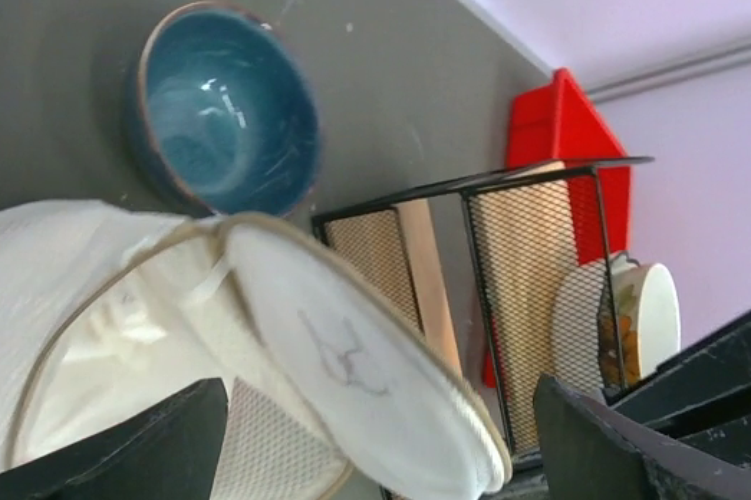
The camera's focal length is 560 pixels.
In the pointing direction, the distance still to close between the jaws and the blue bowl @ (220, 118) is 30 centimeters.
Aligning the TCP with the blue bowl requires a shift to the left.
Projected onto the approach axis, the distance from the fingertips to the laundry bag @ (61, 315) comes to 8 centimeters.
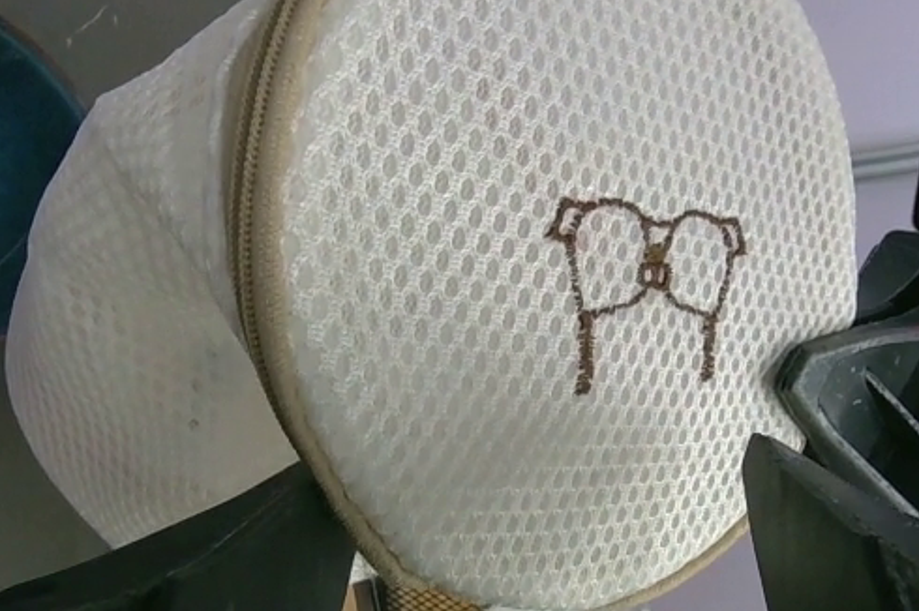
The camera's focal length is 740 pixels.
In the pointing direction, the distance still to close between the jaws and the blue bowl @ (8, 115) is 21 centimeters.
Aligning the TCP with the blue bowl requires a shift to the left.
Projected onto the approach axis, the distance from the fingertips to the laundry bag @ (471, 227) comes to 2 centimeters.
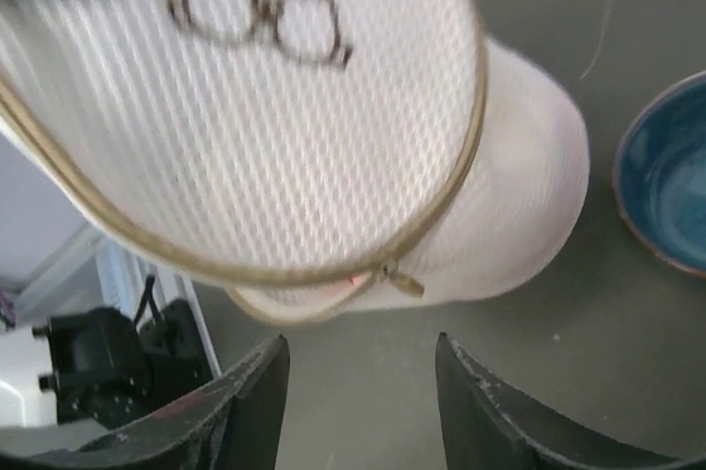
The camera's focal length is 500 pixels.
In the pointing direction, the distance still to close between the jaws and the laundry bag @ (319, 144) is 5 centimeters.
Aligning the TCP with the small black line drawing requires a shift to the left.
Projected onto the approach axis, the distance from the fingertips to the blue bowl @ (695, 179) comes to 20 centimeters.
